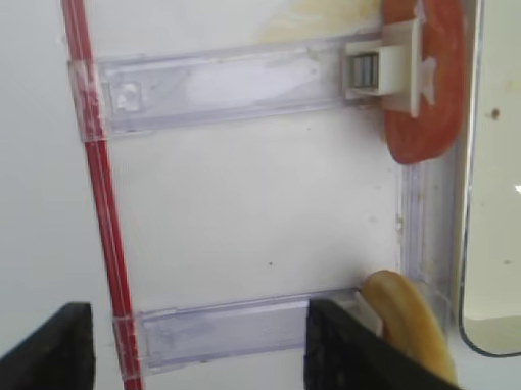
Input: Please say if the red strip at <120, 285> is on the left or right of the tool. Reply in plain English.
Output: In this image, the red strip at <120, 285> sits on the gripper's left.
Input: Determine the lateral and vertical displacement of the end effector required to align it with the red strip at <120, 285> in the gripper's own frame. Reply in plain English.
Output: The sideways and vertical offset from the gripper's axis to the red strip at <120, 285> is 4.3 cm left and 6.7 cm down.
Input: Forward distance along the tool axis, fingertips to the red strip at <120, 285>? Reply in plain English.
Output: The along-axis distance from the fingertips to the red strip at <120, 285> works out to 14.8 cm.
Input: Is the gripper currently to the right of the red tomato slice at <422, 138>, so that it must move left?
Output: nope
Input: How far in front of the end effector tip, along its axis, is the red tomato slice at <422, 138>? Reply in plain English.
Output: Looking down the gripper's axis, the fingertips are behind the red tomato slice at <422, 138> by 11.1 cm.
